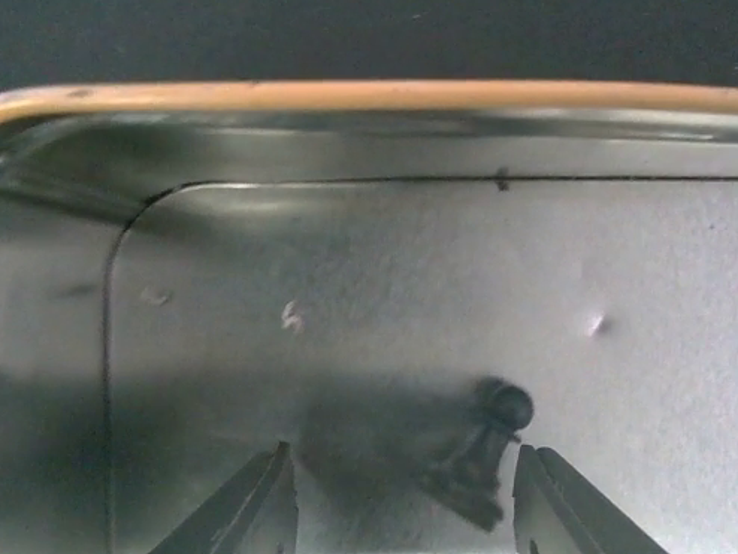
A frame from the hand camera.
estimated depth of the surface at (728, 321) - 10.6 centimeters
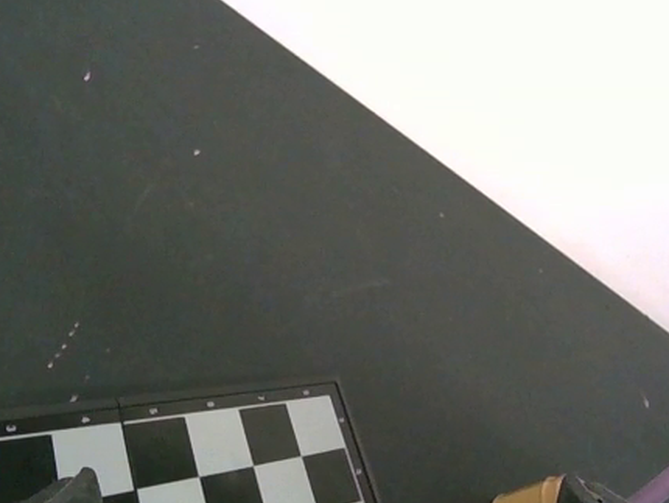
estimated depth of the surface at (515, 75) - 60.3 centimeters
